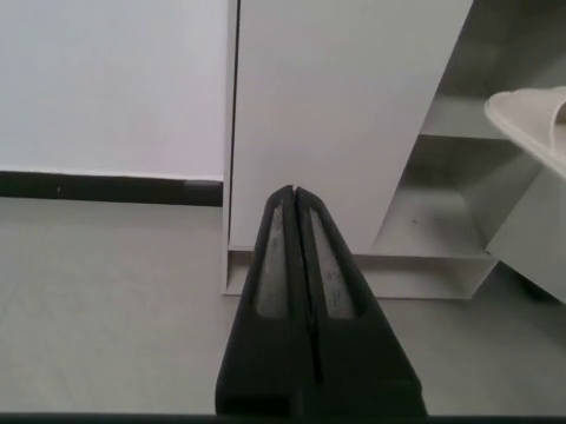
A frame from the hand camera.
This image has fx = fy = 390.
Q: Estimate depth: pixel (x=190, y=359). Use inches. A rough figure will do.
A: 27 inches
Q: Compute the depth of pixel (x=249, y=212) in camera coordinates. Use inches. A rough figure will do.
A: 26 inches
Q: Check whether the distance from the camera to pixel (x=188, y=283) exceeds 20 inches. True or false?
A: true
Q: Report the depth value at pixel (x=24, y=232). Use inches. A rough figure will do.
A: 33 inches
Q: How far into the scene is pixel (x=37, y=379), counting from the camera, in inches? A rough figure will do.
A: 25 inches
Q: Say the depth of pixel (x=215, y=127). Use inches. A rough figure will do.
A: 34 inches
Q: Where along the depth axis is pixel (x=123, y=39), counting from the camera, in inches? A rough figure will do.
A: 28 inches
